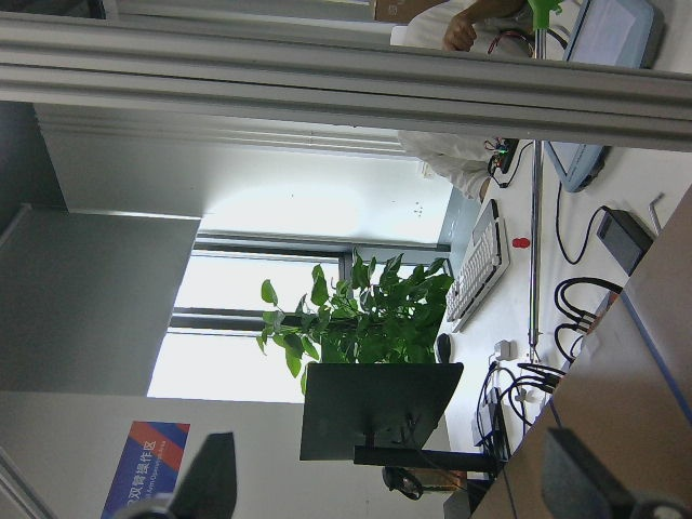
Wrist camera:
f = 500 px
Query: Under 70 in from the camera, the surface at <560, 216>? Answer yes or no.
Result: yes
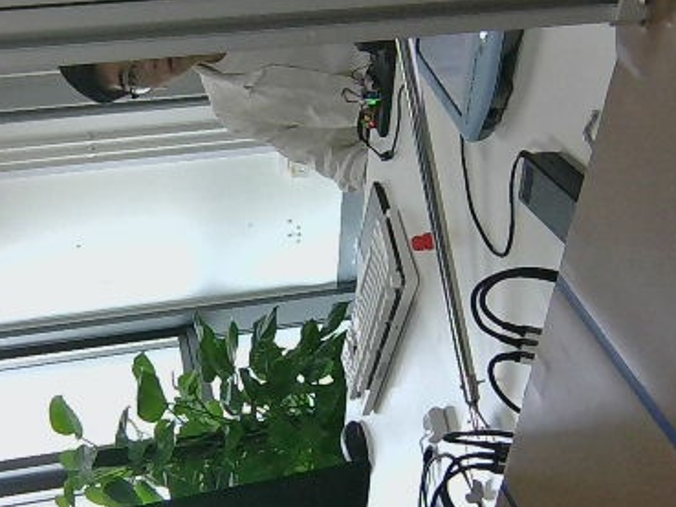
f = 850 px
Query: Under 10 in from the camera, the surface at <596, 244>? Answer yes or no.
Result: no
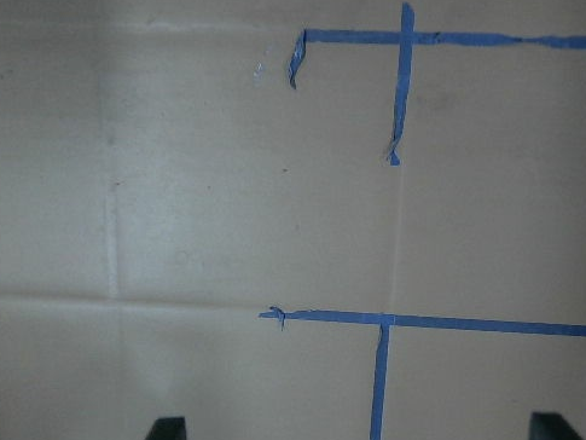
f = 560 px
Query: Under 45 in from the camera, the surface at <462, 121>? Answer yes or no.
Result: yes
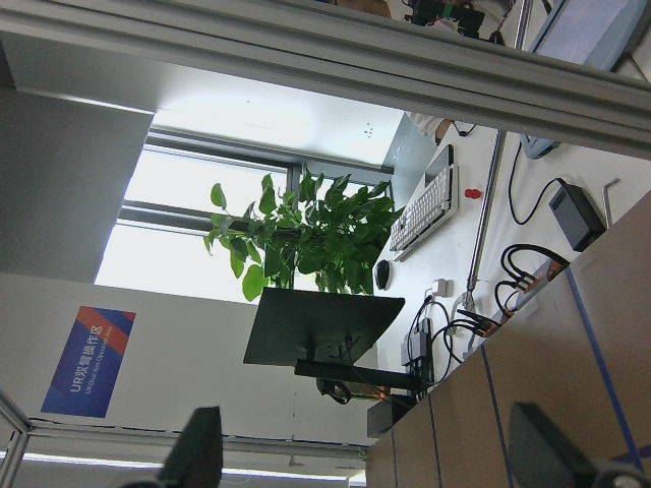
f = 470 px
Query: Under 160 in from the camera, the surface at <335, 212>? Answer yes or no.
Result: yes
